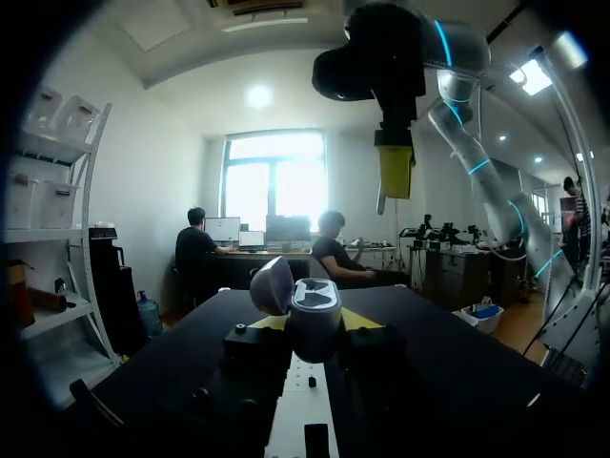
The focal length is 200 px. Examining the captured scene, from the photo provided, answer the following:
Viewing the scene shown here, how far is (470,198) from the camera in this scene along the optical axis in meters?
2.404

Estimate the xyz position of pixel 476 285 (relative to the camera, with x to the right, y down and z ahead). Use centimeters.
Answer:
(140.3, 45.3, 127.6)

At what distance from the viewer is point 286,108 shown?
2267 mm

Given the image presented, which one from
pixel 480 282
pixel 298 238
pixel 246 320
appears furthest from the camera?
pixel 298 238

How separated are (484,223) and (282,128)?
138.74 inches

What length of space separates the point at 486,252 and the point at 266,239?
233.0 cm

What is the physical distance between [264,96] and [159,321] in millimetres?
2622

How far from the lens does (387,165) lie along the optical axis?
132 millimetres

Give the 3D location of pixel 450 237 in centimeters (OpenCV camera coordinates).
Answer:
(139.0, 3.7, 171.1)

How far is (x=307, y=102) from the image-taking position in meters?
2.176

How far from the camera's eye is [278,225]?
2.350 m

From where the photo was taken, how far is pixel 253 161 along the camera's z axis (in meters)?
2.884

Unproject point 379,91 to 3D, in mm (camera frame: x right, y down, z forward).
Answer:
(55, -119, 130)

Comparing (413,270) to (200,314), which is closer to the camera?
(200,314)

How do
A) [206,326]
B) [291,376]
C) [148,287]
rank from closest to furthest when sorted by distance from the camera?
1. [291,376]
2. [206,326]
3. [148,287]

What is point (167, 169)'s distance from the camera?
1.853 m

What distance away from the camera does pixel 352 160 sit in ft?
9.370

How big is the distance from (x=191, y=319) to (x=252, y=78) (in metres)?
2.265

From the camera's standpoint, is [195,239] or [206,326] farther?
[195,239]

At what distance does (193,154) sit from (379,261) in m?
3.003

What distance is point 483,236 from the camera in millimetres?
1833

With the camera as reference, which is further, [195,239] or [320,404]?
[195,239]

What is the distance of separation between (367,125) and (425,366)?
3220 millimetres
